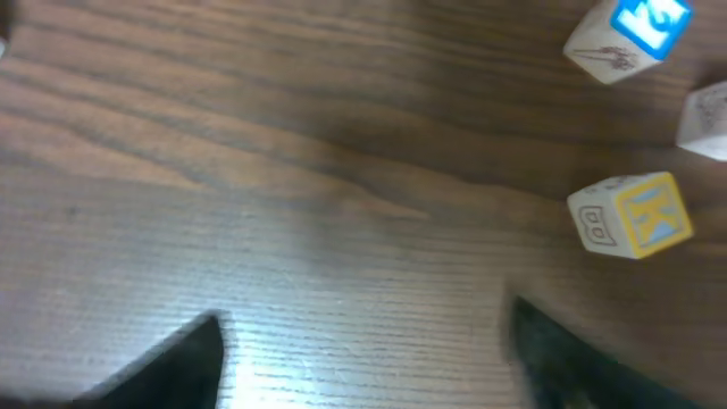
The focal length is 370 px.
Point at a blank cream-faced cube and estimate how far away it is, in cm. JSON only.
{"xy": [702, 125], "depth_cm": 17.9}
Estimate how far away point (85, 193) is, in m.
0.163
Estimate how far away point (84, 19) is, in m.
0.164
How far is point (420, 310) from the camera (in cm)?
17.7
